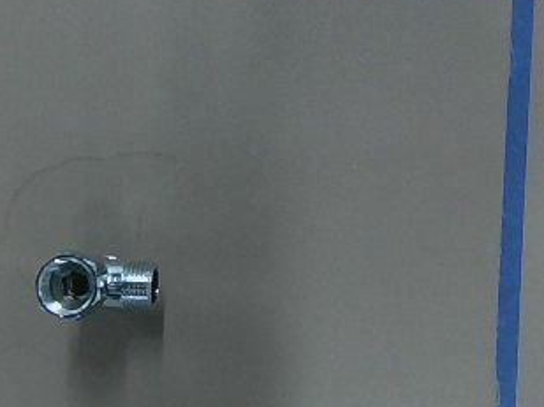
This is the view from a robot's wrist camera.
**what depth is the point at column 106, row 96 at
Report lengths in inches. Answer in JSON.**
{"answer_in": 14.8}

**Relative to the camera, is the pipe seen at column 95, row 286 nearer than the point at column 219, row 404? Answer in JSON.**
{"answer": true}

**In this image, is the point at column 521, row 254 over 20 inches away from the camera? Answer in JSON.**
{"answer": false}

